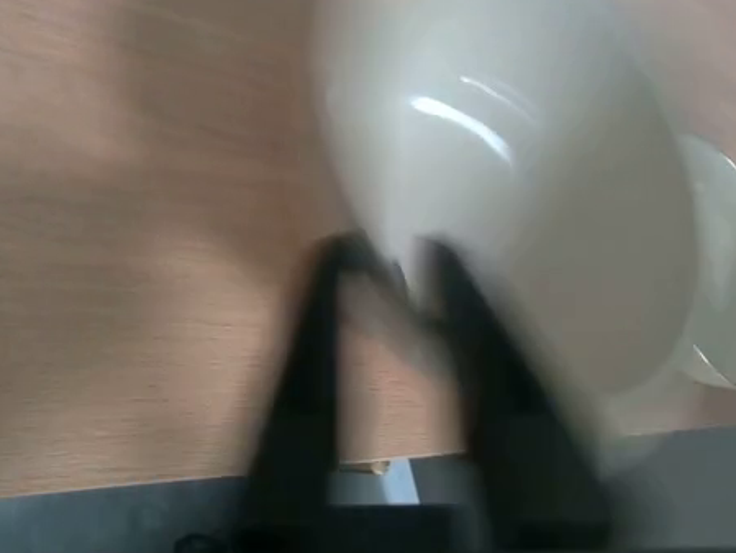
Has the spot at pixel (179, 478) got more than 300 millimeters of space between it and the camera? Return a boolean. false
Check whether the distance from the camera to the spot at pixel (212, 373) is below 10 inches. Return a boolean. true
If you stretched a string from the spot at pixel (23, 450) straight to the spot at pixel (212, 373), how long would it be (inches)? 1.9 inches
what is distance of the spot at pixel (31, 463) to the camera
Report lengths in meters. 0.120 meters
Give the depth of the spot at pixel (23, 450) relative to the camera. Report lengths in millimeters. 120 millimeters
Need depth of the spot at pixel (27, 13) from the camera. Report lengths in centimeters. 14.9 centimeters
